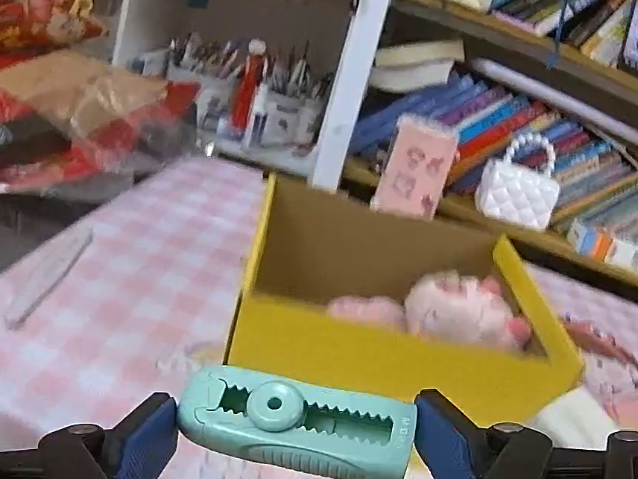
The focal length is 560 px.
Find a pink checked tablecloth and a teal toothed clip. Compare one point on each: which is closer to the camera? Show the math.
Pink checked tablecloth: pixel (118, 320), depth ≈ 46.1 cm
Teal toothed clip: pixel (297, 428), depth ≈ 14.0 cm
Comparison: 14.0 < 46.1
Closer to the camera: teal toothed clip
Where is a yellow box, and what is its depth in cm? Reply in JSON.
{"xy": [394, 357], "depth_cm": 34.2}
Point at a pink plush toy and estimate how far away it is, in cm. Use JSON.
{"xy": [461, 309], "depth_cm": 42.0}
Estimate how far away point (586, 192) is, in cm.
83.9
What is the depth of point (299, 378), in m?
0.353
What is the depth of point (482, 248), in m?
0.537
